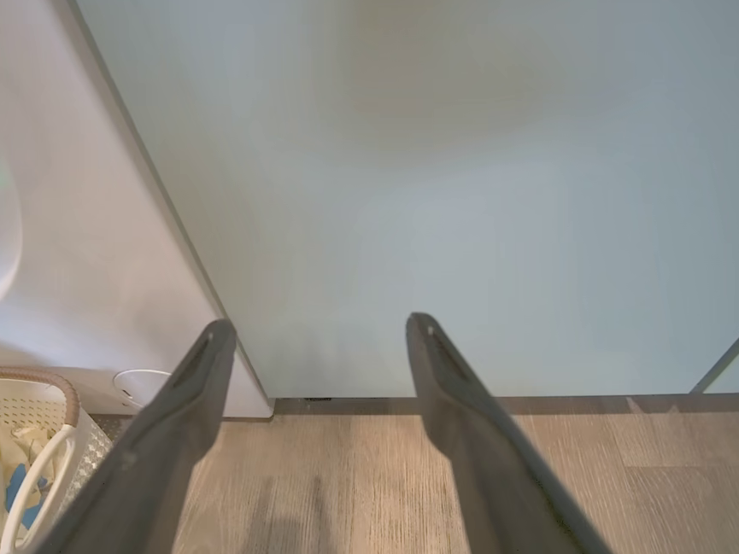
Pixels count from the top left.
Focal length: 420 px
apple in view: N
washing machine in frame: Y
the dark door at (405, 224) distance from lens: no dark door in view
